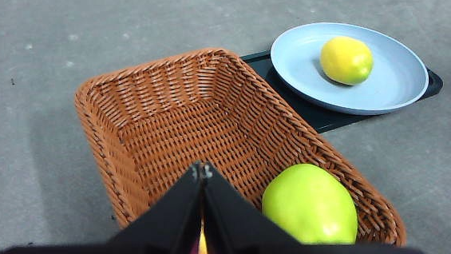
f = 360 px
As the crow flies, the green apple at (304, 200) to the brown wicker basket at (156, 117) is 21 cm.
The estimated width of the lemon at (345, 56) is 7 cm.
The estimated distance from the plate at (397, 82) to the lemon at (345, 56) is 9 cm.
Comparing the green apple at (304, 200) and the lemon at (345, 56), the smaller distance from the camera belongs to the green apple.
